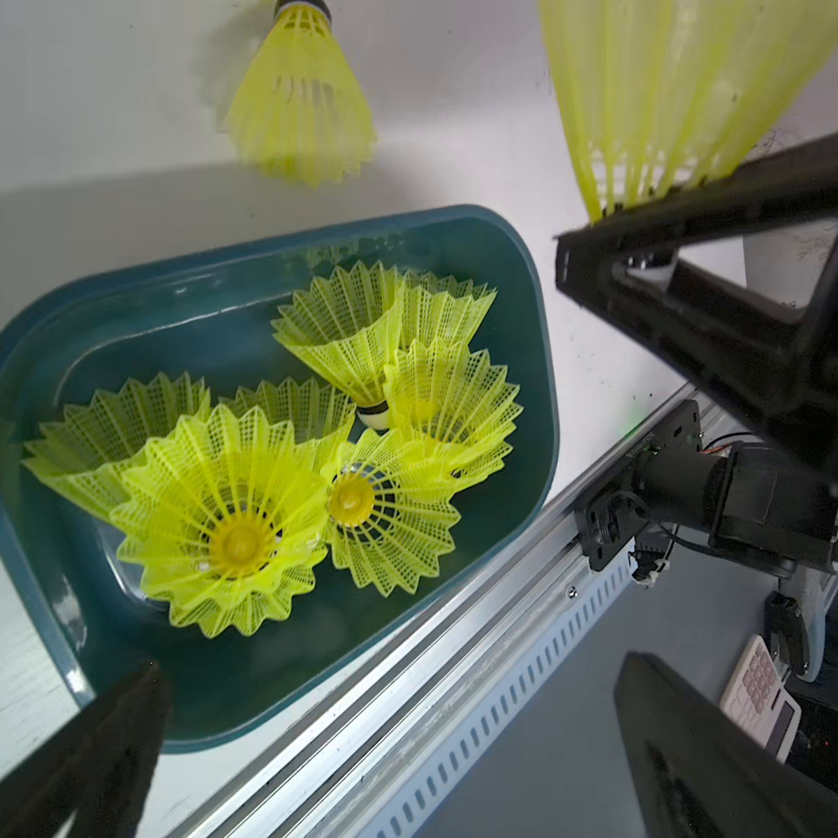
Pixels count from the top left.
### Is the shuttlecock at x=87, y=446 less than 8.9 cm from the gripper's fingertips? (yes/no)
No.

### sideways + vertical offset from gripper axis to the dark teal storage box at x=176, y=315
Left: 9.8 cm, up: 3.0 cm.

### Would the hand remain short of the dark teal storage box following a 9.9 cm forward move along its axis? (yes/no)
Yes.

